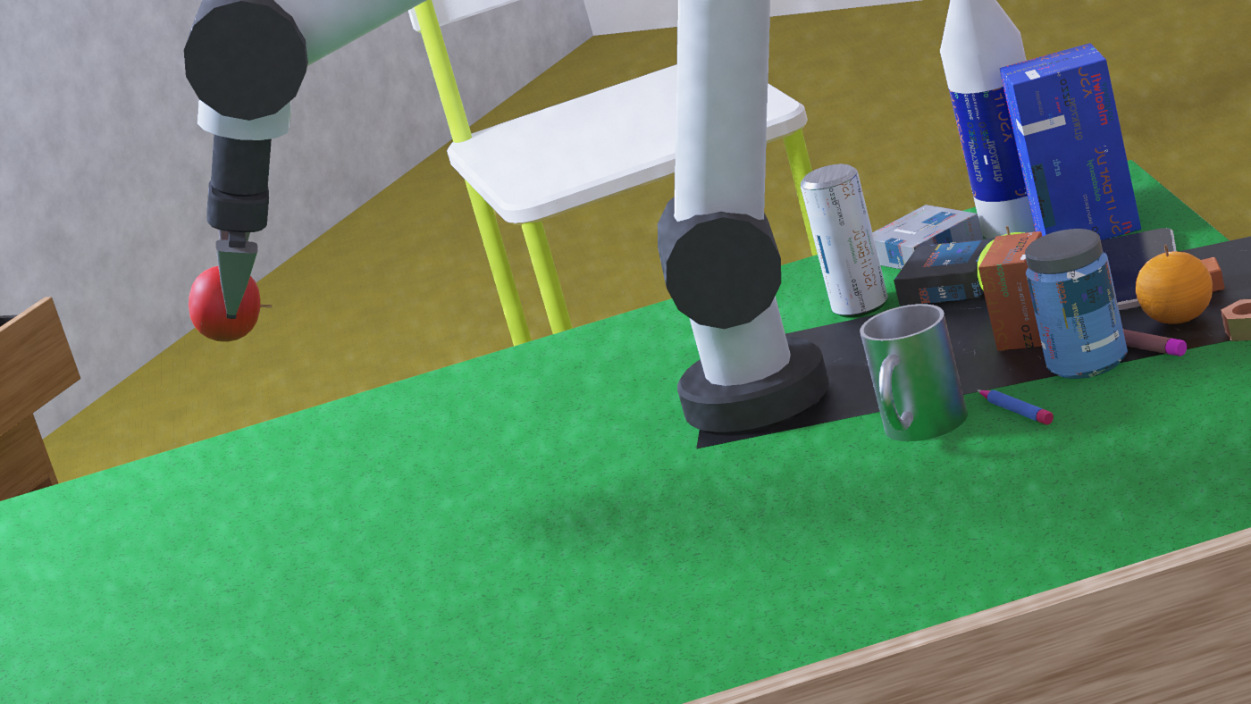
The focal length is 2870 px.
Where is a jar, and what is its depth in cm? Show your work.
Pixel: (1075, 304)
Opposite edges: (1059, 231), (1090, 376)
Apparent span = √((1090 − 1059)² + (376 − 231)²) = 148 px
True span ≈ 12.2 cm
Depth = focal length × true span / apparent span = 2870 × 12.2 / 148 = 236.6 cm
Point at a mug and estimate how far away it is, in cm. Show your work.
Pixel: (914, 372)
Opposite edges: (898, 307), (930, 438)
Apparent span = √((930 − 898)² + (438 − 307)²) = 135 px
True span ≈ 11.5 cm
Depth = focal length × true span / apparent span = 2870 × 11.5 / 135 = 244.5 cm
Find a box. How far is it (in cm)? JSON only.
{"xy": [941, 273], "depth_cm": 260.2}
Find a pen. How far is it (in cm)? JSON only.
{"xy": [1018, 406], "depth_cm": 233.4}
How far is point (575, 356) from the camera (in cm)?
272.6
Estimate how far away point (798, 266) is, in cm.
279.6
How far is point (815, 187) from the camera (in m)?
2.59
